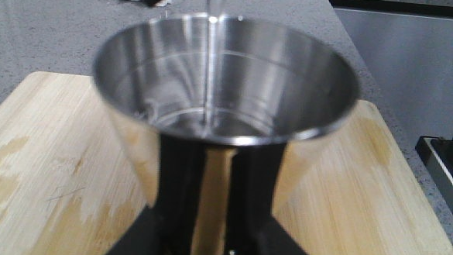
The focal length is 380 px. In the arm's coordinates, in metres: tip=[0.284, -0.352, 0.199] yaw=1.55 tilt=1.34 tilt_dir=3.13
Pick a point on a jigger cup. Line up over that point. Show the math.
Jigger cup: pixel (207, 124)
Spot straight below the gripper: (204, 213)
Gap right in the picture ≈ 0.000 m
Gap up in the picture ≈ -0.002 m
Picture right, in the arm's axes = (cos(yaw), sin(yaw)) = (cos(1.55), sin(1.55)) = (0.021, 1.000)
Picture up, in the arm's axes = (-sin(yaw), cos(yaw)) = (-1.000, 0.021)
Move = gap right × picture right + gap up × picture up = 0.000 × (0.021, 1.000) + (-0.002) × (-1.000, 0.021) = (0.002, 0.000) m
New position = tip + move = (0.284, -0.352) + (0.002, 0.000) = (0.286, -0.352) m
Length of the move = √(0.002² + 0.000²) = 0.002 m
Lined up already (within 0.02 m)? 0.002 < 0.02, so yes
